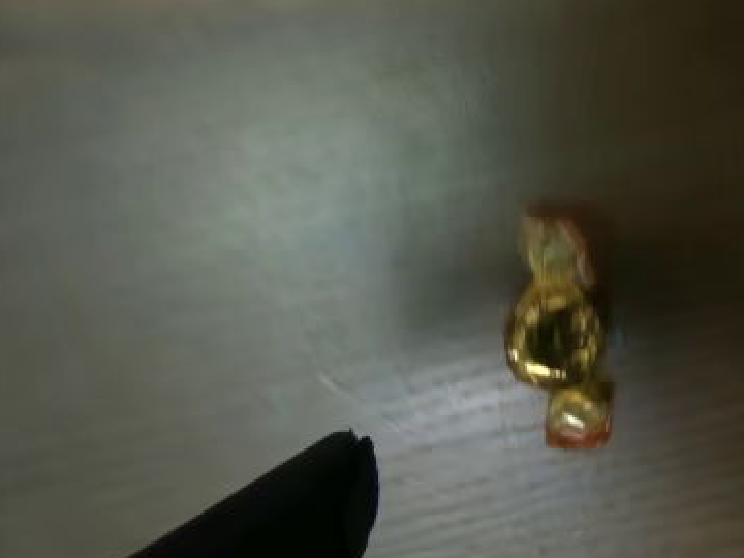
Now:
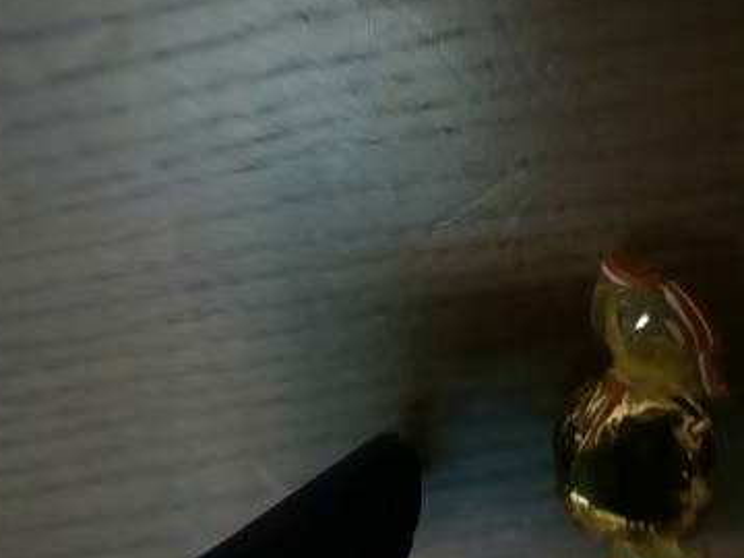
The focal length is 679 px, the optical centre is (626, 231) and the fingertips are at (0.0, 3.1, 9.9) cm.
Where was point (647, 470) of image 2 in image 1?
[558, 338]
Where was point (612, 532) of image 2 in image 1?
[543, 385]
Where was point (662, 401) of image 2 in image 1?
[562, 296]
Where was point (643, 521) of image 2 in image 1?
[558, 370]
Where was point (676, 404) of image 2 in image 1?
[572, 296]
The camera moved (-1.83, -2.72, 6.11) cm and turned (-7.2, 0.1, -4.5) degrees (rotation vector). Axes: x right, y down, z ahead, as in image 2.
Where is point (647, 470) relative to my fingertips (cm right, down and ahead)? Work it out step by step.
In image 1: (558, 338)
Lens distortion: small
Without the rotation = (558, 338) rotated by (7.2, -0.1, 4.5) degrees = (553, 246)
Disparity in y = 246 - 470 = -224 px
Pixels from centre = 246 - 231 = 15 px
Depth = (focal length * move down - pixels from centre * move ahead) / disparity = (679 * (-2.72) - 15 * 6.11) / (-224) = (-1846.88 - 91.65) / (-224) = -1938.53 / (-224) = 8.7 cm
Right of the camera = (x - centre x) * depth / focal length = (647 - 626) * 8.7 / 679 = 0.3 cm
Down from the camera = (y - centre y) * depth / focal length = (470 - 231) * 8.7 / 679 = 3.1 cm
From the fingertips = (right, down, depth) - fingertips = (0.3, 3.1, 8.7) - (0.0, 3.1, 9.9) = (0.3, 0.0, -1.2) cm
Between the fingers? yes
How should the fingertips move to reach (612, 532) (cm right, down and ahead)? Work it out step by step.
In image 1: (543, 385)
Lens distortion: small
Without the rotation = (543, 385) rotated by (7.2, -0.1, 4.5) degrees = (535, 291)
Disparity in y = 291 - 532 = -241 px
Pixels from centre = 291 - 231 = 60 px
Depth = (focal length * move down - pixels from centre * move ahead) / disparity = (679 * (-2.72) - 60 * 6.11) / (-241) = (-1846.88 - 366.6) / (-241) = -2213.48 / (-241) = 9.2 cm
Right of the camera = (x - centre x) * depth / focal length = (612 - 626) * 9.2 / 679 = -0.2 cm
Down from the camera = (y - centre y) * depth / focal length = (532 - 231) * 9.2 / 679 = 4.1 cm
From the fingertips = (right, down, depth) - fingertips = (-0.2, 4.1, 9.2) - (0.0, 3.1, 9.9) = (-0.2, 1.0, -0.7) cm
Between the fingers? yes
